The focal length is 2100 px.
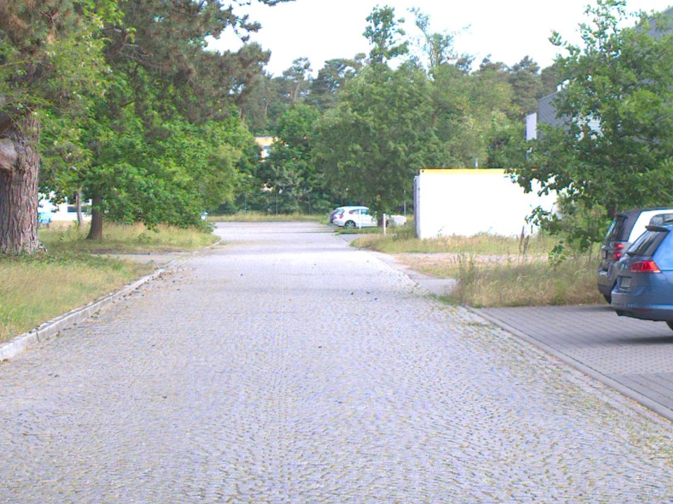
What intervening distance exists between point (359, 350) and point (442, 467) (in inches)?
398

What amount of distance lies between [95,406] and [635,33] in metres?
21.5

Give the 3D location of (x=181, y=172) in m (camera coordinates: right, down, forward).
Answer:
(-5.65, -2.89, 76.32)

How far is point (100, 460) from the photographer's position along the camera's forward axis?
12945 mm

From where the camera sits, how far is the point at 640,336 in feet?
87.2

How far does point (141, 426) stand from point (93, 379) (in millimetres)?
4470

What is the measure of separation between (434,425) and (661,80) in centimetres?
2239

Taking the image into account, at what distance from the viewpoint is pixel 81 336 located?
27.1 metres

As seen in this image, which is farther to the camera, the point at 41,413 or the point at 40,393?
the point at 40,393

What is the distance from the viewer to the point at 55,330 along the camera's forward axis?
26.6 meters

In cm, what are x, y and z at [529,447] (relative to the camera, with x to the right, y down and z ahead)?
(128, 129, 1393)

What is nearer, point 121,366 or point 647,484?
point 647,484

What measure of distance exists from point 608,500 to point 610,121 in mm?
24805

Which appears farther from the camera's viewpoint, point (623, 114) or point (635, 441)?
point (623, 114)

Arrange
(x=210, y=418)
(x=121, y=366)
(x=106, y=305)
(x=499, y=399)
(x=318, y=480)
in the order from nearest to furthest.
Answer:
(x=318, y=480) < (x=210, y=418) < (x=499, y=399) < (x=121, y=366) < (x=106, y=305)

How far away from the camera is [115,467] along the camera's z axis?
12518 millimetres

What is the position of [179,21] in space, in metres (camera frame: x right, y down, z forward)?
(-3.05, -4.46, 40.68)

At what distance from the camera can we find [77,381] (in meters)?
19.3

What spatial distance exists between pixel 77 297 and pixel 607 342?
9.60 meters

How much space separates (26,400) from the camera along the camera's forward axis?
1725 cm

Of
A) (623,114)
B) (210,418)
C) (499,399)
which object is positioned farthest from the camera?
(623,114)

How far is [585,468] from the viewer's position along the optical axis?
12758 millimetres

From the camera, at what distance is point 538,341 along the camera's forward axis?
26.2 meters
